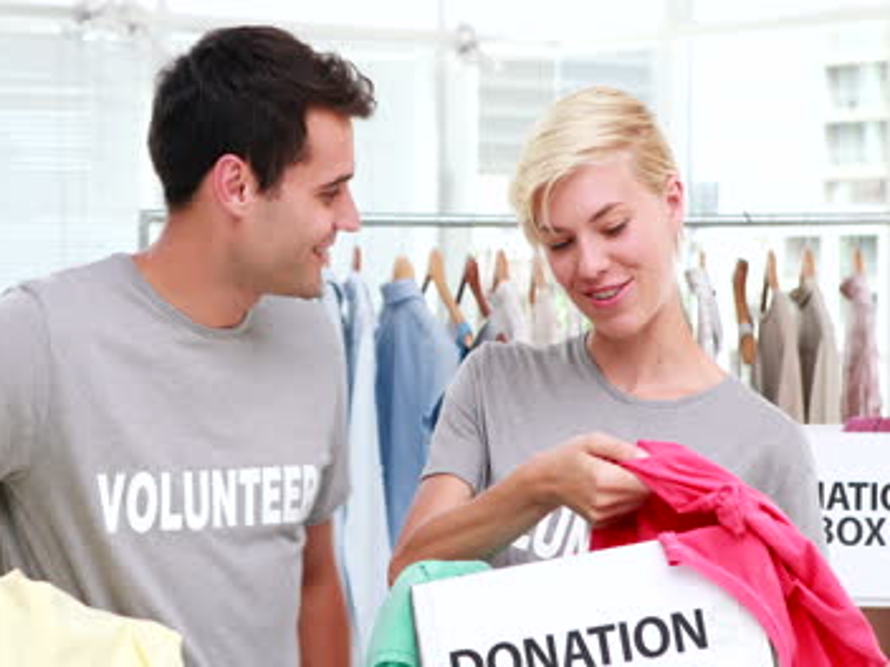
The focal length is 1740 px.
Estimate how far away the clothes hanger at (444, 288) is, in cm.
377.9
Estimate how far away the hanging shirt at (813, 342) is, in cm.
376.6
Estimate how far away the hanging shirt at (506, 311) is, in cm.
371.5
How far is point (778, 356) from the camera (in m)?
3.76
